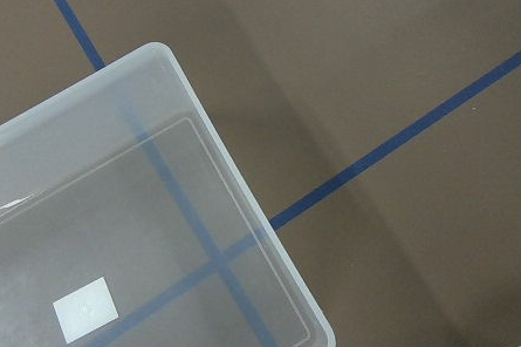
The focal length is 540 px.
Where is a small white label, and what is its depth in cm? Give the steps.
Pixel: (84, 308)
Edges: (60, 323), (111, 297)
Span in pixels = sqrt((111 - 60)^2 + (323 - 297)^2) = 57 px
Physical span: about 4.4 cm
Depth = focal length * physical span / span in pixels = 540 * 4.4 / 57 = 41.7 cm
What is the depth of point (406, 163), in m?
0.445
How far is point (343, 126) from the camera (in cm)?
46.1
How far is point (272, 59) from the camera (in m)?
0.488
